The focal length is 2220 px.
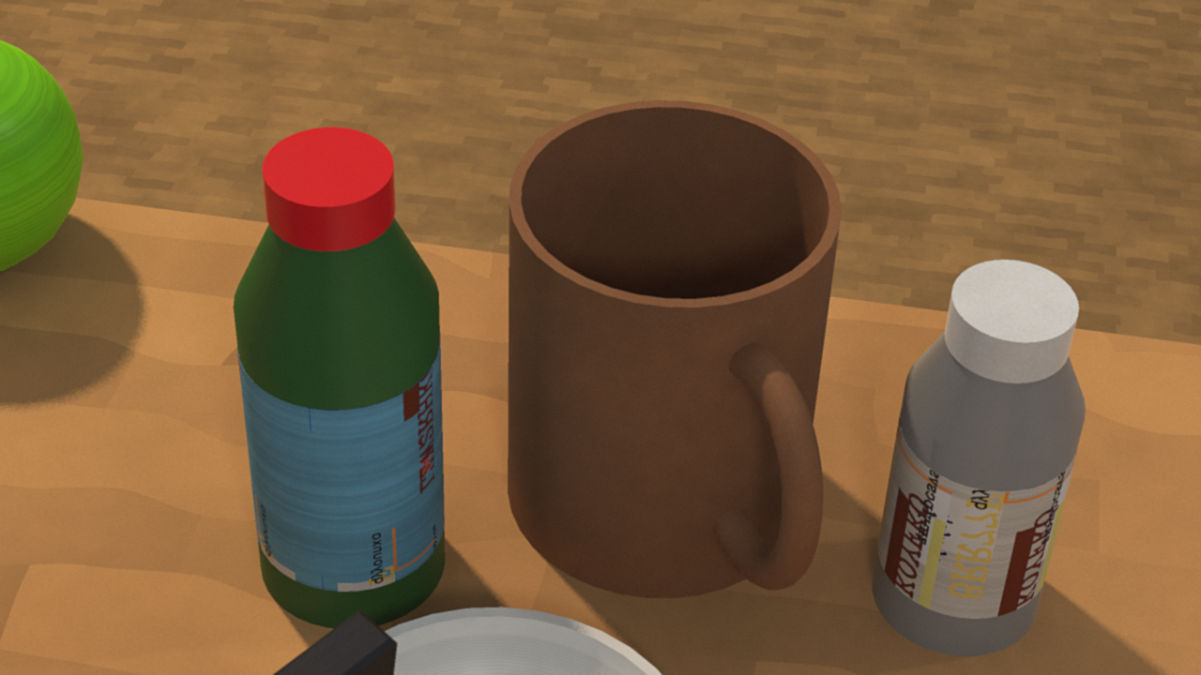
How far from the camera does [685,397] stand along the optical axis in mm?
542

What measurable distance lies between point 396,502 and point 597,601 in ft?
0.222

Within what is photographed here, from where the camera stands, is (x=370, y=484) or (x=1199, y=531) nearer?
(x=370, y=484)

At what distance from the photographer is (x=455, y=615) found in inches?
21.66

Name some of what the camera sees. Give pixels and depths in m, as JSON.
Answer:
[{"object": "bottle", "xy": [981, 464], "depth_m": 0.533}]

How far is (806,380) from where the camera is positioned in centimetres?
56.4

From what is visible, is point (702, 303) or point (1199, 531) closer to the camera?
point (702, 303)

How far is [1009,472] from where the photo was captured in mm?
534

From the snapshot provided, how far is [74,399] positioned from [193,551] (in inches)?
2.83

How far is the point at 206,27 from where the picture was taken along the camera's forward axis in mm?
2226

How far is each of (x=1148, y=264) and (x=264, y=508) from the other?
1.547m

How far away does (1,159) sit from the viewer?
637mm

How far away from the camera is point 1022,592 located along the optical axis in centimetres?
56.8

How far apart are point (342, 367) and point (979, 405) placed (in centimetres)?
15.1

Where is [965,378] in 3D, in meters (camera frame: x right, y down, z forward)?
(0.087, 0.010, 0.529)

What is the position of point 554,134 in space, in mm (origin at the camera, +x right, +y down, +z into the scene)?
(-12, -52, 571)

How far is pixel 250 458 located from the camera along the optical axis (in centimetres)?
56.0

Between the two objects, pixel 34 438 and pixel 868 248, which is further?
pixel 868 248
